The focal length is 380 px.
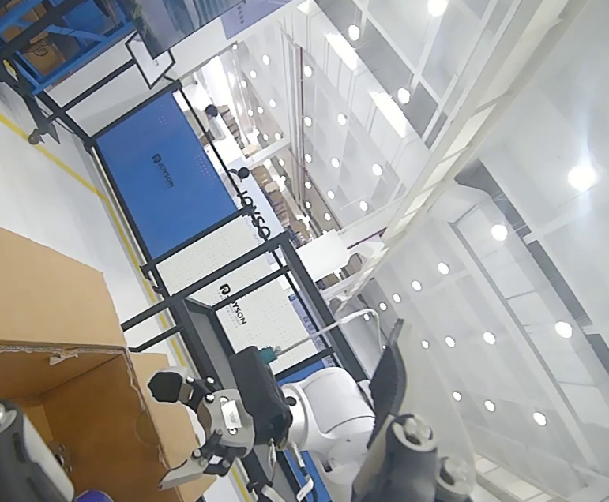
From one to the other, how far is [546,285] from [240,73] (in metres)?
4.812

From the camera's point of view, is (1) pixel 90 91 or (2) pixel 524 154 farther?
(2) pixel 524 154

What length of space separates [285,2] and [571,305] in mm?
4692

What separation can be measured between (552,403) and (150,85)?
6130 millimetres

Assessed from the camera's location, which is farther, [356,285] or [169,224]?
[356,285]

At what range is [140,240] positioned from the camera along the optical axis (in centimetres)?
323.9

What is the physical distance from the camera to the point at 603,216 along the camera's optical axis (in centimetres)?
464.8

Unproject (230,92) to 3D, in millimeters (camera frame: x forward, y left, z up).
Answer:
(5525, 1037, 2217)

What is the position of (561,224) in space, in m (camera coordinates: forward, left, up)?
(5.062, -2.902, 0.277)

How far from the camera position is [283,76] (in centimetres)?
555.9

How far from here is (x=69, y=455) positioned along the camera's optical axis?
0.430m

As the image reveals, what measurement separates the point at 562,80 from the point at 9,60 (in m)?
5.141

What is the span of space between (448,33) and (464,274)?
125.46 inches

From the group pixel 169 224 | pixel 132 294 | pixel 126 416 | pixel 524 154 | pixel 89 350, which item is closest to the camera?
pixel 89 350

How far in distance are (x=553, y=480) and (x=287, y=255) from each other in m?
6.716

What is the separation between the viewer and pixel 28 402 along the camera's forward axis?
0.423 meters

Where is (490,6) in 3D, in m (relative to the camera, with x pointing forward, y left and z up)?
(4.350, -1.778, 2.354)

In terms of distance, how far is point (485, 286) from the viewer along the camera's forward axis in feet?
19.386

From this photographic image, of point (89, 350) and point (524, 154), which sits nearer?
point (89, 350)

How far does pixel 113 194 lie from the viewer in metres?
3.371

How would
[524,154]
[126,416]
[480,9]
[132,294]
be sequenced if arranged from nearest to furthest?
[126,416], [132,294], [480,9], [524,154]

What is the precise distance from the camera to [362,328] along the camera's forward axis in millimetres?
5889

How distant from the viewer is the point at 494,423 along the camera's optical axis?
20.974 feet
